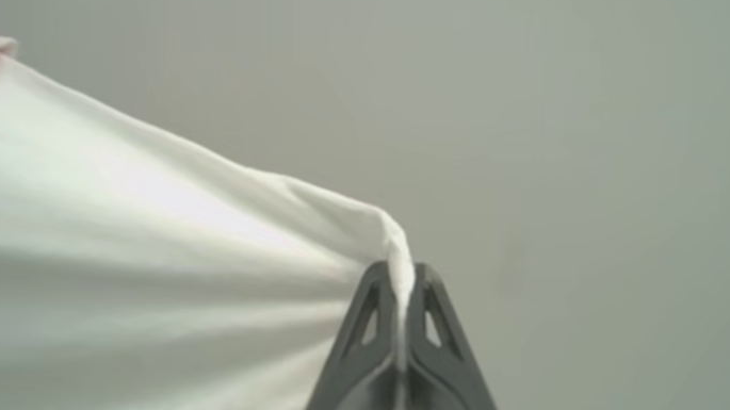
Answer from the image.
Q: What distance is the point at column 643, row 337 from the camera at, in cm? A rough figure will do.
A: 38 centimeters
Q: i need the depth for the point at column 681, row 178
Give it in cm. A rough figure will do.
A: 35 centimeters
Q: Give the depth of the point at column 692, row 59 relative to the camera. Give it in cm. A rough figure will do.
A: 33 centimeters
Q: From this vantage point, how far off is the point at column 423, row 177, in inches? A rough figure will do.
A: 15 inches
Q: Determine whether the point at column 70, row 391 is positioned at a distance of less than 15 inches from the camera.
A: yes
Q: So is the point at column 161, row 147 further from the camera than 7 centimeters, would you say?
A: yes
